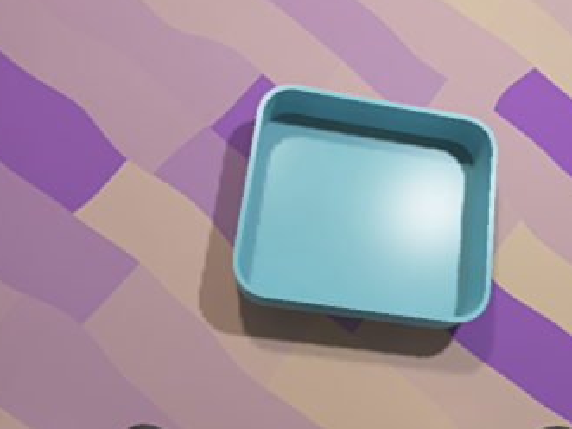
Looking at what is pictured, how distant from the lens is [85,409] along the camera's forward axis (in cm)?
28.5

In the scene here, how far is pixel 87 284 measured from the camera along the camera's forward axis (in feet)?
0.992

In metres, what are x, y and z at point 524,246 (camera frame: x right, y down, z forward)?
(0.136, 0.018, 0.316)

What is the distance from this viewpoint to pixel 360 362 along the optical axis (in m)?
0.295

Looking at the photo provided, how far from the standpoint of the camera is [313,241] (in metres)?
0.309

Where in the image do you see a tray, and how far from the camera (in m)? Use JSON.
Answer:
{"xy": [367, 210], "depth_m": 0.315}

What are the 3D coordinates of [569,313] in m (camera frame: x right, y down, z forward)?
(0.158, 0.056, 0.306)

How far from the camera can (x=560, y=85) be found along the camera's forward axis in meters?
0.347

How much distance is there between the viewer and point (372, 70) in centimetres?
34.4

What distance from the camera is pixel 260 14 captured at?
0.351 meters

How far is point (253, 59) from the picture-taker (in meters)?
0.342
